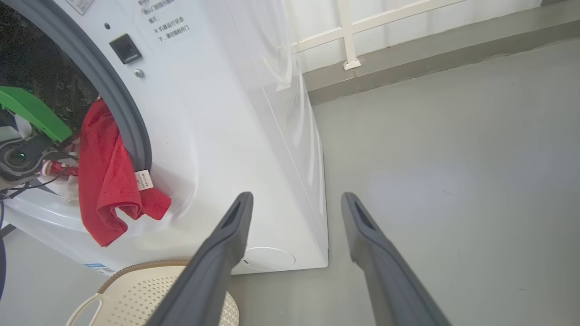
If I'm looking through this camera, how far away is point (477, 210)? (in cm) approx. 39.7cm
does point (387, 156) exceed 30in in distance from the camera no
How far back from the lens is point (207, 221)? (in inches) approx. 12.3in
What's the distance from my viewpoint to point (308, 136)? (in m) approx. 0.450m
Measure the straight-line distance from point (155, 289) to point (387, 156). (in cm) approx. 59.6cm
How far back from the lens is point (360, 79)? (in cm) approx. 77.1cm
